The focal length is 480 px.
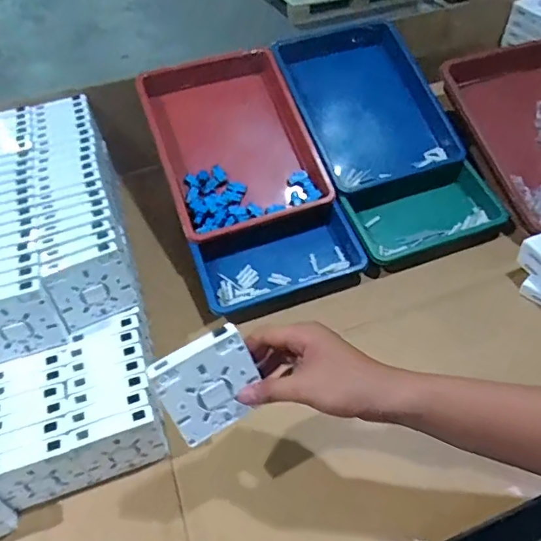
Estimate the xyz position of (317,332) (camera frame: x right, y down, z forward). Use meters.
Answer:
(0.042, 0.056, 0.436)

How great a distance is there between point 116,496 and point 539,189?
77.4 centimetres

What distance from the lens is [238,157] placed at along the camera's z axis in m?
0.825

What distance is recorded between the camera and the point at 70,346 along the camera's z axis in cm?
56.5

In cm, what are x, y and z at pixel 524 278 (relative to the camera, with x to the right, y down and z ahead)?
(36.5, 1.2, 69.4)

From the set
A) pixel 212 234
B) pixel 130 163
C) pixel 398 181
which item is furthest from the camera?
pixel 130 163

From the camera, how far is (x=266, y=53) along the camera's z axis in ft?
2.596

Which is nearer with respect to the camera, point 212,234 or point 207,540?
point 207,540

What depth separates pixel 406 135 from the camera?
2.718 ft

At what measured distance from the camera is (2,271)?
53.4cm

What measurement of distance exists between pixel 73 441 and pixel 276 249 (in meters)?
0.386

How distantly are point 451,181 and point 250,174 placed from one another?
0.334 metres

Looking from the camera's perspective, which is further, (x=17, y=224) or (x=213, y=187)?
(x=213, y=187)

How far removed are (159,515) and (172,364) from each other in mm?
210

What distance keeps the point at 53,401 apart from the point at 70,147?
0.360 m

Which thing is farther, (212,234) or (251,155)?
(251,155)

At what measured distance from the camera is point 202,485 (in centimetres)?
53.2

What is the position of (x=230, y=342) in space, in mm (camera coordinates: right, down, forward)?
(-35, 64, 426)

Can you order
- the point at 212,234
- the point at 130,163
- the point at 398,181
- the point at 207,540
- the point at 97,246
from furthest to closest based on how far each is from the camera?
the point at 130,163 > the point at 398,181 > the point at 212,234 > the point at 97,246 > the point at 207,540

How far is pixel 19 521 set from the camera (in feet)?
1.703

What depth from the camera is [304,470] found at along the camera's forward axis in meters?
0.539

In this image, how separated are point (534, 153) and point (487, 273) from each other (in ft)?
1.471

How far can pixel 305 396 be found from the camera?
16.12 inches
